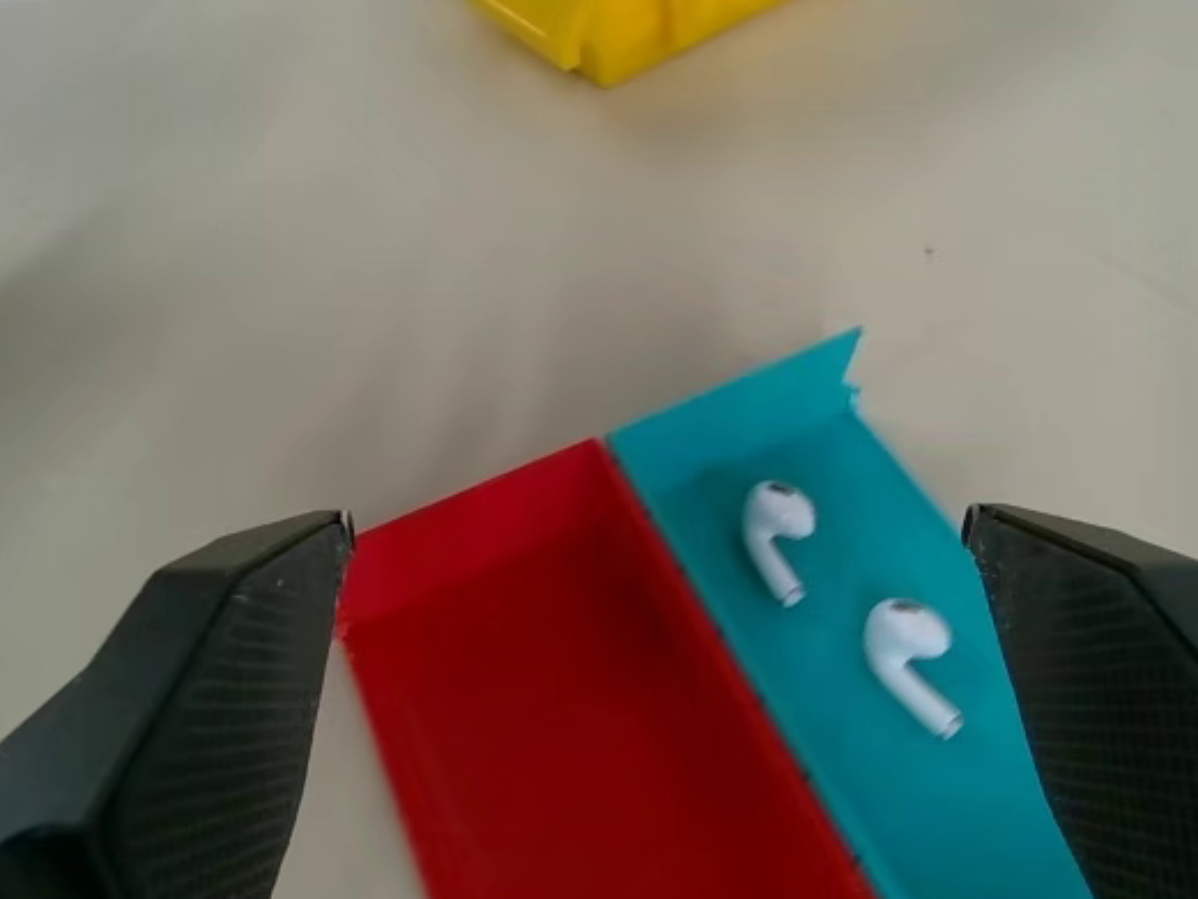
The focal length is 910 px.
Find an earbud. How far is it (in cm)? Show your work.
Pixel: (909, 631)
Edges: (902, 598), (918, 721)
Apparent size = √((918 - 902)² + (721 - 598)²) = 124 px
Real size ≈ 2.7 cm
Depth = focal length · real size / apparent size = 910 · 2.7 / 124 = 19.8 cm
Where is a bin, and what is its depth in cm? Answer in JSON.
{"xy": [608, 5], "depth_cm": 33.7}
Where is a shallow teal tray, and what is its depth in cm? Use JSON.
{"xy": [750, 428], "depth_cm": 23.9}
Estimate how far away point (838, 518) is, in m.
0.233
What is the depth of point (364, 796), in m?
0.202
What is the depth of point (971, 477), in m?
0.233
